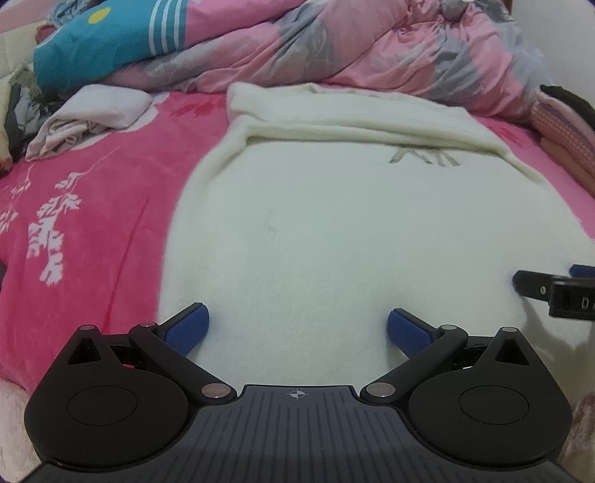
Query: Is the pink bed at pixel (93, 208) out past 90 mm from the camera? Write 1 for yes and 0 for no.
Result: 1
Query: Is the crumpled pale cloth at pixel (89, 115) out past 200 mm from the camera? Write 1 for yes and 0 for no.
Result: 1
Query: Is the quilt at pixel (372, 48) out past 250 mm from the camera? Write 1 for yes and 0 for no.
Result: 1
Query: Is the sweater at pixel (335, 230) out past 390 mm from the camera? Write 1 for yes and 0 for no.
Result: 0
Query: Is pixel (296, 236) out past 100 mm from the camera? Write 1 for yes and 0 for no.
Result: 1
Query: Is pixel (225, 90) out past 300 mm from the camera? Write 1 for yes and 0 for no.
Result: 1
